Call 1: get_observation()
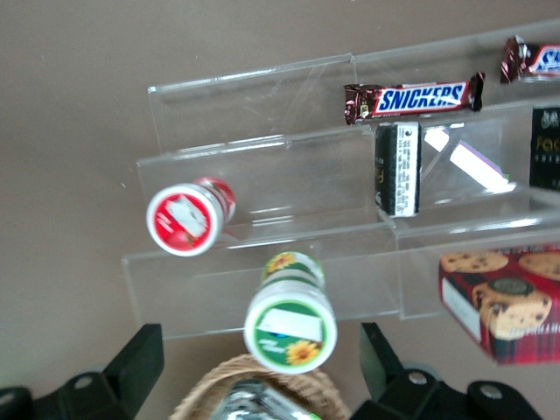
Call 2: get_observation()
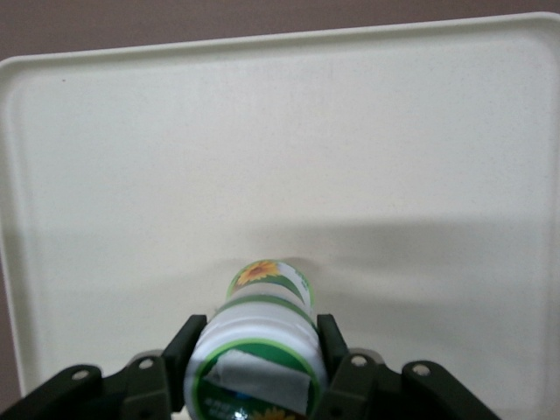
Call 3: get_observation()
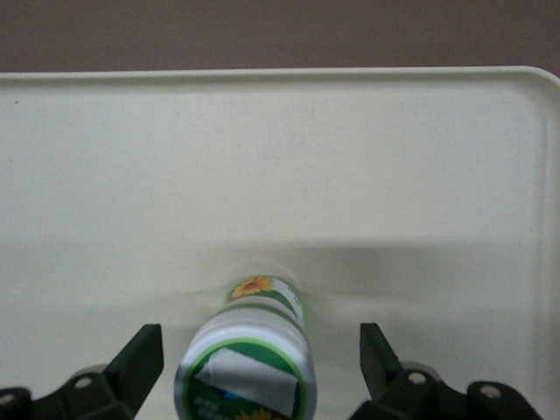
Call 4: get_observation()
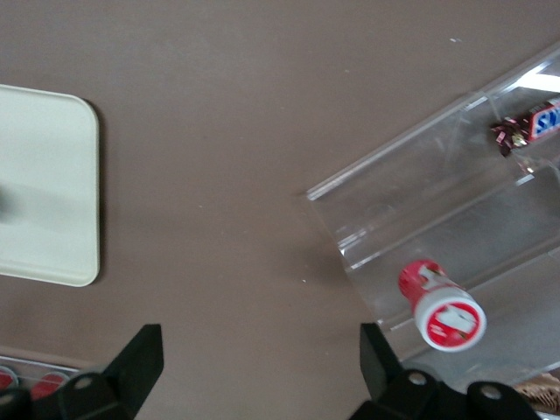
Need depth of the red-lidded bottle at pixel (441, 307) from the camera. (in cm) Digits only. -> 28.2
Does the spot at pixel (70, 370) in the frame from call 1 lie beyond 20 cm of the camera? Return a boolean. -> true
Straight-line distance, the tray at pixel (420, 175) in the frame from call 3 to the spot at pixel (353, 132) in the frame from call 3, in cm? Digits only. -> 4.8
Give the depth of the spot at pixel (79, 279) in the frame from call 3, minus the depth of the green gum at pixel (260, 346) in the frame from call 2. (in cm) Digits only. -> 9.3
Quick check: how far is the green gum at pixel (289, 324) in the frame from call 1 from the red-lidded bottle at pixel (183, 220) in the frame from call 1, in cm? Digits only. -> 11.4
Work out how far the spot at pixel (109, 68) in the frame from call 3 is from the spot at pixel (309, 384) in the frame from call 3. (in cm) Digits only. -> 20.6
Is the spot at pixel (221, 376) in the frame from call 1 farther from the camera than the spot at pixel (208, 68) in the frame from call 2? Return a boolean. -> true
